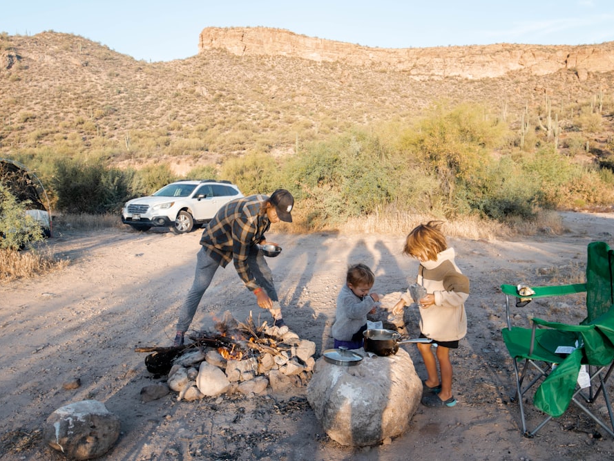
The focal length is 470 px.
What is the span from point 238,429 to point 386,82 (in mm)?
49672

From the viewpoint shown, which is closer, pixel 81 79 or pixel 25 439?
pixel 25 439

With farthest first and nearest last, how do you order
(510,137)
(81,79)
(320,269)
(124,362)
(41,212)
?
(81,79)
(510,137)
(41,212)
(320,269)
(124,362)

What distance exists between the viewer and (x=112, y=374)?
4475mm

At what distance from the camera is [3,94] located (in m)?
35.4

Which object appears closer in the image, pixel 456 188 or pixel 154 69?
pixel 456 188

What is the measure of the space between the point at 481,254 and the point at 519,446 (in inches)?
292

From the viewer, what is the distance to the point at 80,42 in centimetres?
4716

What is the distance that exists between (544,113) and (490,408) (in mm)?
44152

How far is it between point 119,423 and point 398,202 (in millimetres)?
11824

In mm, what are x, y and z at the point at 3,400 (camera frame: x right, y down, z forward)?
(-2546, 1428, 3980)

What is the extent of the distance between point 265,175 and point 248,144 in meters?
12.4

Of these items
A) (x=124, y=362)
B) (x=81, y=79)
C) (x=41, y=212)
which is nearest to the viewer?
(x=124, y=362)

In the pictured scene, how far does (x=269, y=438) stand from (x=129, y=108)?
3866cm

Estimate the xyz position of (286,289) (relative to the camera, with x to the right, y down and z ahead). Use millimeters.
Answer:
(-336, 957, 7626)

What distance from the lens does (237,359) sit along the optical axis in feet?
14.0

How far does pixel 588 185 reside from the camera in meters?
21.9

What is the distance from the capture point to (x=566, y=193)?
21338 millimetres

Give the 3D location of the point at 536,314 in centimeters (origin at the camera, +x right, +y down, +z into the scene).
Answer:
(286, 105, 574)

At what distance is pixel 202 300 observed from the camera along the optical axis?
704 cm

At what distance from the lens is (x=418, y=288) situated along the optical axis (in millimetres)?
3448

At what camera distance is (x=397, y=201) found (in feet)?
46.5

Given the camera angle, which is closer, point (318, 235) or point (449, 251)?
point (449, 251)
